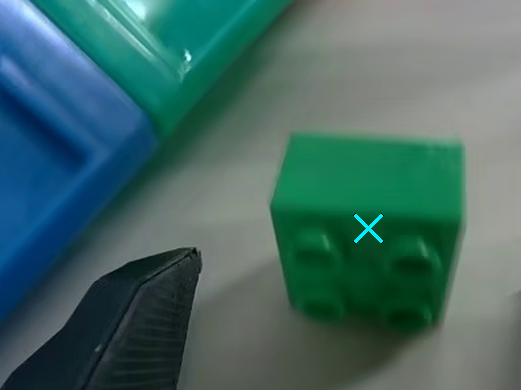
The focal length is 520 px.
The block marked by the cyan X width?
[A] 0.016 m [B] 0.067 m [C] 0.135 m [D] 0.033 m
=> [D] 0.033 m
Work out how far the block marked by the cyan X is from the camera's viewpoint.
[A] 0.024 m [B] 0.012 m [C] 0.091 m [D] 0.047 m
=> [C] 0.091 m
